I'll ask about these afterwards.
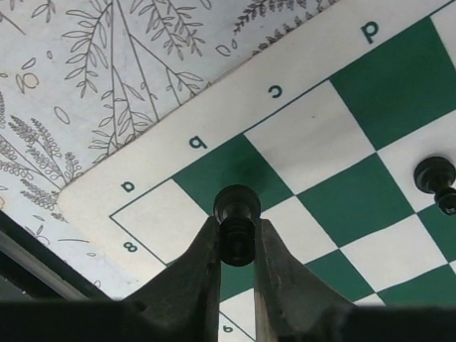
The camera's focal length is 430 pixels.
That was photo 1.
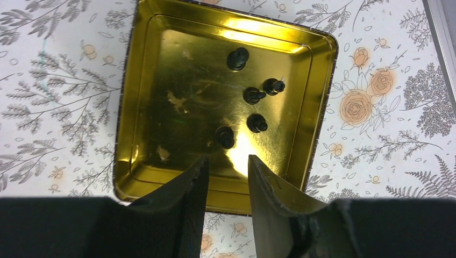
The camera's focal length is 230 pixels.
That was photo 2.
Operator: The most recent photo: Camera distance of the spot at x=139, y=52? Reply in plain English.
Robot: Relative to the camera, the spot at x=139, y=52 sits at a depth of 206 millimetres.
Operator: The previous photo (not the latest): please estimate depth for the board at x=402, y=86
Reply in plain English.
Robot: Along the camera's viewing axis, the board at x=402, y=86 is 148 millimetres out.
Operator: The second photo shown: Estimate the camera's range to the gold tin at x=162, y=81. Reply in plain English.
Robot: Looking through the camera, the gold tin at x=162, y=81 is about 231 millimetres away.
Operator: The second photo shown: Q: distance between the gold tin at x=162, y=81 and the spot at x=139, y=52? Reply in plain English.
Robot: The spot at x=139, y=52 lies at a distance from the gold tin at x=162, y=81 of about 35 millimetres.
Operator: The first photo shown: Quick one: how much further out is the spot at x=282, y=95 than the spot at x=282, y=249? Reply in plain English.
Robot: The depth of the spot at x=282, y=95 exceeds that of the spot at x=282, y=249 by 47 millimetres.
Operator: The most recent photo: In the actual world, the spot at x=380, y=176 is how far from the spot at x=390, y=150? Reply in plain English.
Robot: Going straight from the spot at x=380, y=176 to the spot at x=390, y=150 covers 33 millimetres.
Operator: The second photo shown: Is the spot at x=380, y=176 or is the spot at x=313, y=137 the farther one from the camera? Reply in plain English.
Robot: Of the spot at x=380, y=176 and the spot at x=313, y=137, the camera is farther from the spot at x=380, y=176.
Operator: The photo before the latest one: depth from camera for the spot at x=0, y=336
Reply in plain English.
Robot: The spot at x=0, y=336 is at a depth of 32 millimetres.
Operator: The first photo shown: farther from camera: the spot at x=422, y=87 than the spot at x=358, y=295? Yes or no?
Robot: no
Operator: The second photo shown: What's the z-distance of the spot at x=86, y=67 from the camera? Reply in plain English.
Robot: The spot at x=86, y=67 has a depth from the camera of 226 millimetres.
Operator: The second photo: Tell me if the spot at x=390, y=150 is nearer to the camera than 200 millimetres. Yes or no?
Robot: no
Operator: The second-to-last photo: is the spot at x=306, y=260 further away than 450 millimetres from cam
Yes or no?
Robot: no
